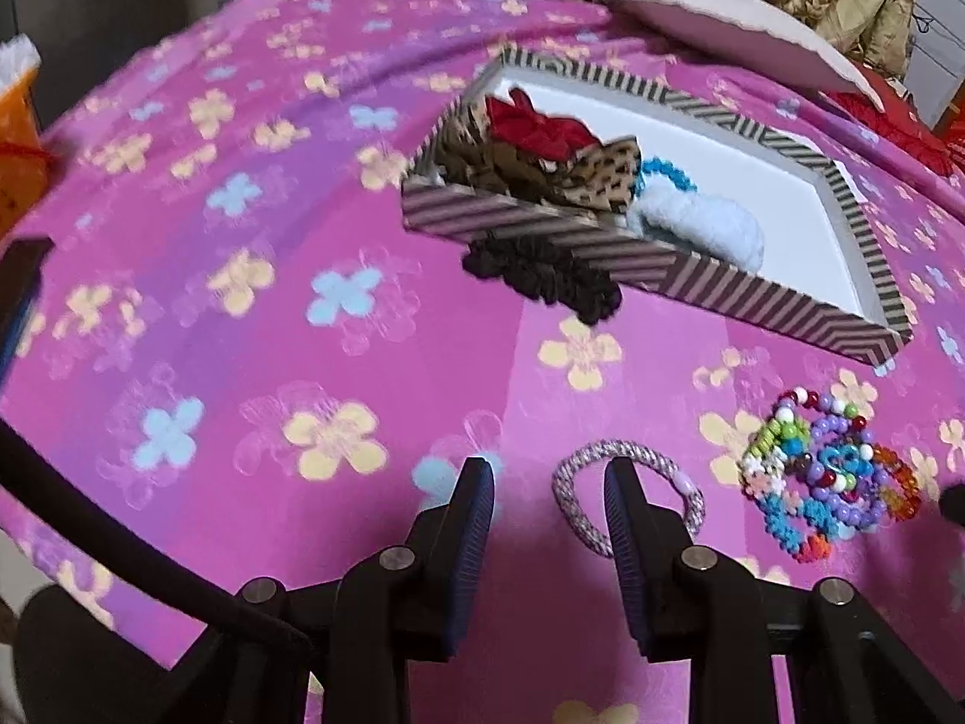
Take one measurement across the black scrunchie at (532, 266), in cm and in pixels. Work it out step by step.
Actual size ≈ 8.2 cm
Opposite edges: (472, 241), (619, 305)
Size in pixels = √((619 − 472)² + (305 − 241)²) = 160 px
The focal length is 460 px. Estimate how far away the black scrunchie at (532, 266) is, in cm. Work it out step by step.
Depth = focal length × actual size ÷ size in pixels = 460 × 8.2 ÷ 160 = 23.6 cm
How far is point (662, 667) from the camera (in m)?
0.147
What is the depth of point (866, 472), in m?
0.200
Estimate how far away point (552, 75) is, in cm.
35.7
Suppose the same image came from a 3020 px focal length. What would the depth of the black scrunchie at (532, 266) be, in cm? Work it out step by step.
Depth = focal length × actual size ÷ size in pixels = 3020 × 8.2 ÷ 160 = 154.8 cm
